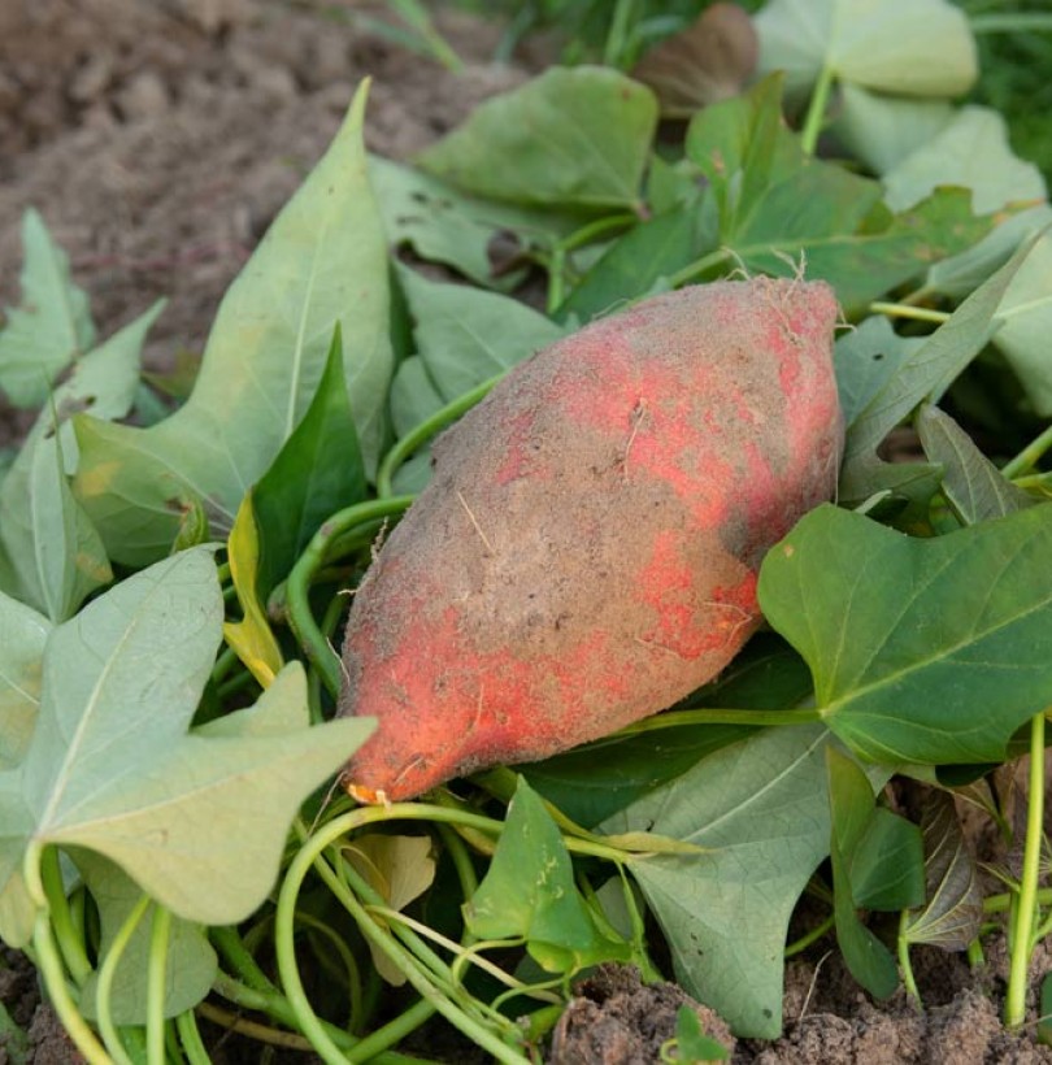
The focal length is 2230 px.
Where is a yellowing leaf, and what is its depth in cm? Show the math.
Location: (255, 616)
Edge pixels: (247, 494), (260, 683)
Span in the image = √((260 - 247)² + (683 - 494)²) = 189 px
Real span ≈ 4.4 cm
Depth = focal length × real span / span in the image = 2230 × 4.4 / 189 = 51.9 cm
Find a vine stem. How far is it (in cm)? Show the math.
Location: (1027, 882)
Edge pixels: (1014, 1027), (1040, 713)
Span in the image = √((1040 - 1014)² + (1027 - 713)²) = 315 px
Real span ≈ 7.3 cm
Depth = focal length × real span / span in the image = 2230 × 7.3 / 315 = 51.7 cm
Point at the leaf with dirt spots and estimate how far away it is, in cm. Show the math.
Location: (259, 365)
Edge pixels: (114, 560), (364, 92)
Span in the image = √((364 - 114)² + (560 - 92)²) = 531 px
Real span ≈ 14.4 cm
Depth = focal length × real span / span in the image = 2230 × 14.4 / 531 = 60.5 cm
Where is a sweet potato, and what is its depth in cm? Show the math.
Location: (594, 531)
Edge pixels: (352, 792), (827, 290)
Span in the image = √((827 - 352)² + (792 - 290)²) = 691 px
Real span ≈ 15.9 cm
Depth = focal length × real span / span in the image = 2230 × 15.9 / 691 = 51.3 cm
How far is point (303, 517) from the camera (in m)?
0.570
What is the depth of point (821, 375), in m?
0.539
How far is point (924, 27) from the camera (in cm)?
77.2
